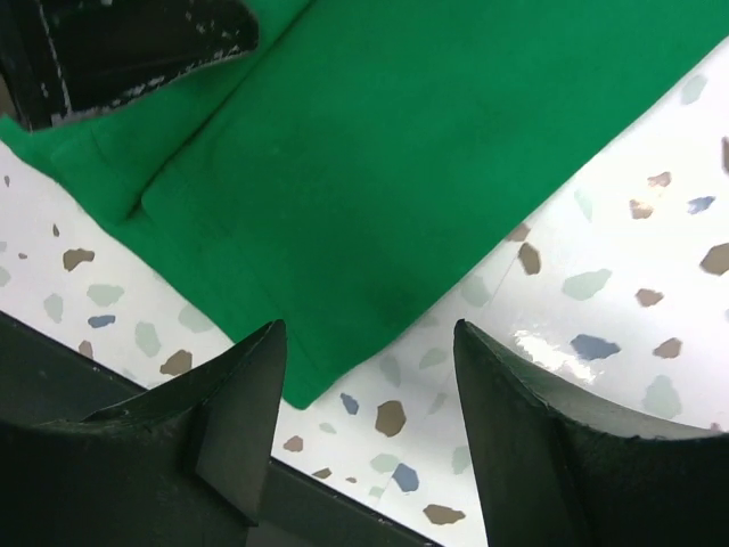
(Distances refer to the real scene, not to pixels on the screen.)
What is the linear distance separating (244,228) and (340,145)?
2.23 inches

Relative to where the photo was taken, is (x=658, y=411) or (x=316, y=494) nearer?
(x=658, y=411)

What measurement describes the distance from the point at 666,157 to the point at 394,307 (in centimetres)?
12.4

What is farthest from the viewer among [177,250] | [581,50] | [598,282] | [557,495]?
[177,250]

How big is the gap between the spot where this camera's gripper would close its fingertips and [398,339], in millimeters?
59

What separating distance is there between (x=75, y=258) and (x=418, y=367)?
0.18 m

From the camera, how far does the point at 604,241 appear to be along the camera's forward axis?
0.18m

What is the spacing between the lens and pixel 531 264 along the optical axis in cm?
19.0

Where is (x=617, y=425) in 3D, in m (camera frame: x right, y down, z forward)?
(0.037, 0.022, 0.067)

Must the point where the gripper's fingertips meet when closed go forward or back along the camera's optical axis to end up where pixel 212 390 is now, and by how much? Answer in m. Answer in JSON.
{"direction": "back", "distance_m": 0.061}

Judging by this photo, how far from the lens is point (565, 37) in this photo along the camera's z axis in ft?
0.55

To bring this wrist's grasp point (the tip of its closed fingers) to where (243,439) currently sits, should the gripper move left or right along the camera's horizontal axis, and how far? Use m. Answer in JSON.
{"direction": "left", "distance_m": 0.028}

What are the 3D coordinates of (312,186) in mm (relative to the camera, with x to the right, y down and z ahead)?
(-26, -41, 194)

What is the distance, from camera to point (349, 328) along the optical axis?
20.2cm

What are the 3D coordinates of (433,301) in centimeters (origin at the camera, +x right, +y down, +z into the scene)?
(2.6, 0.9, 19.5)

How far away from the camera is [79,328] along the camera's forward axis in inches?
9.14

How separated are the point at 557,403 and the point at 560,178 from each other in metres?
0.12

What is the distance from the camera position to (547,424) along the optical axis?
72 millimetres

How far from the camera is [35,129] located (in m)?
0.10

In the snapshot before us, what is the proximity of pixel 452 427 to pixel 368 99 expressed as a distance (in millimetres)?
151

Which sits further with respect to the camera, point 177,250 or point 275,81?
point 177,250

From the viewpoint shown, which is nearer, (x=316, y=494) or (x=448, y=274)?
(x=448, y=274)

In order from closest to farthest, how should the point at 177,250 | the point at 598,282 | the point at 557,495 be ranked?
the point at 557,495
the point at 598,282
the point at 177,250

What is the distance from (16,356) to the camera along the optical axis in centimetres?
24.0

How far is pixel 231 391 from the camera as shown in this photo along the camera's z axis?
0.09 meters

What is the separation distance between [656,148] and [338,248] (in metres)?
0.13

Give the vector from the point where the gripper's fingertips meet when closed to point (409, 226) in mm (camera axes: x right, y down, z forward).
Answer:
(17, -41, 42)
